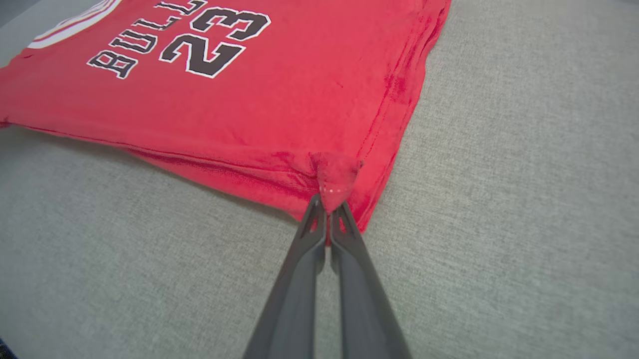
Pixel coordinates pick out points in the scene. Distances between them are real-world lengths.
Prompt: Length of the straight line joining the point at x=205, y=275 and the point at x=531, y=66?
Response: roughly 260 millimeters

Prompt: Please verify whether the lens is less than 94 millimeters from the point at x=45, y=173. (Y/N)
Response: N.

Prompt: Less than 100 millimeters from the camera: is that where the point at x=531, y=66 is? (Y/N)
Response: N.

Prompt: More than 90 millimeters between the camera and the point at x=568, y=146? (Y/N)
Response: Y.

